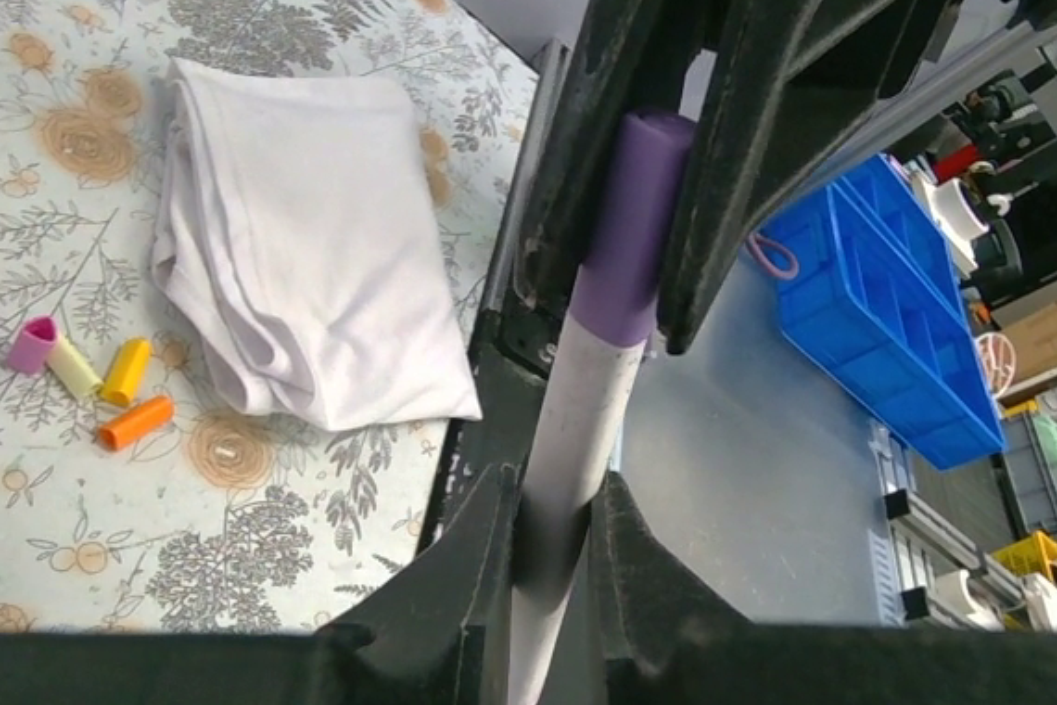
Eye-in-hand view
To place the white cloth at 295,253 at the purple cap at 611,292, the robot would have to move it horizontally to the right in the image.
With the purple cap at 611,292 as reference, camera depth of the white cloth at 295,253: farther.
